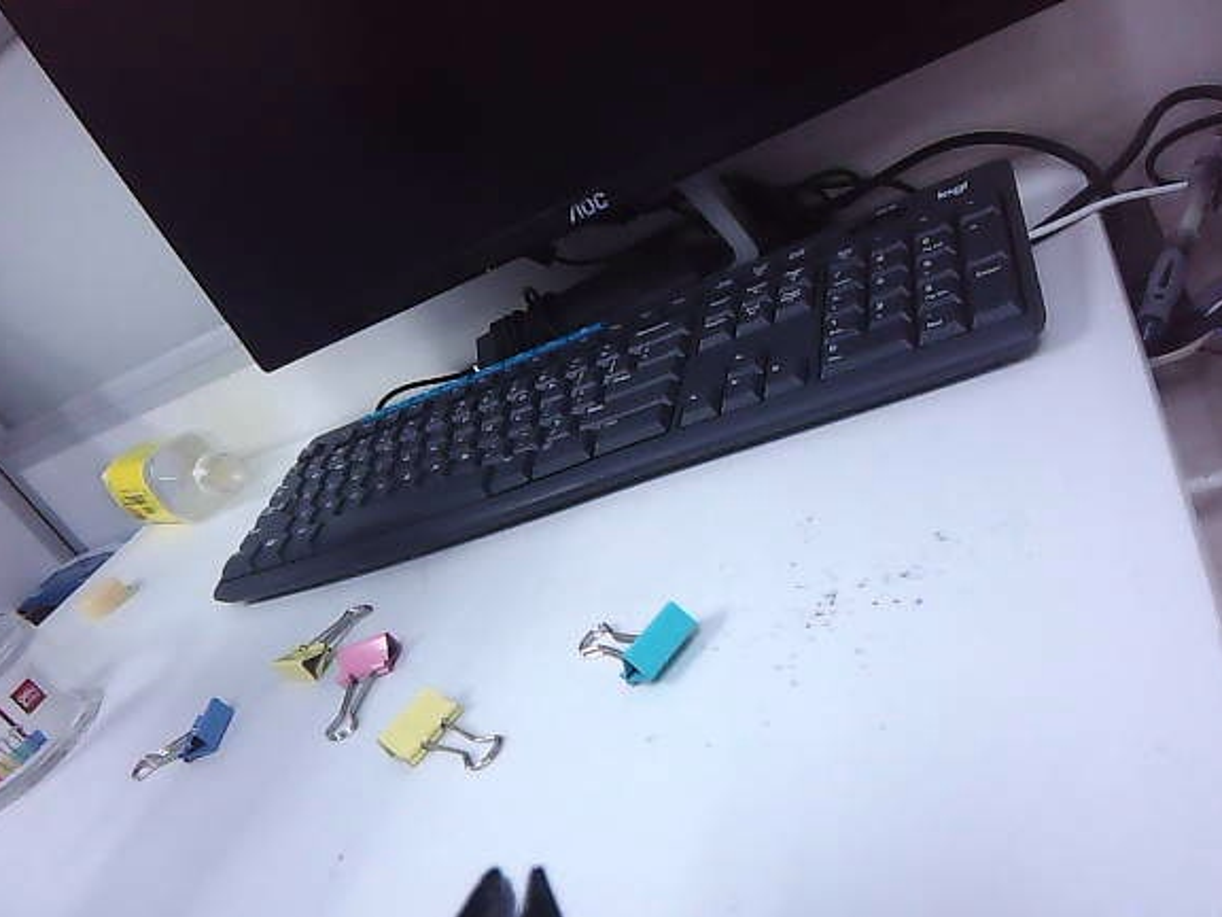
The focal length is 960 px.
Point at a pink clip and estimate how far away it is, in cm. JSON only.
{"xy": [372, 656], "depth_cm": 40.0}
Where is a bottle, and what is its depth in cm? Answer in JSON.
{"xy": [164, 482], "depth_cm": 67.9}
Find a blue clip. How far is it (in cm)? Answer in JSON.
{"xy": [646, 652], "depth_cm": 30.2}
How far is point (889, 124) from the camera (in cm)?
53.2
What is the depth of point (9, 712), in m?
0.47
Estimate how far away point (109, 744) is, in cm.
47.5
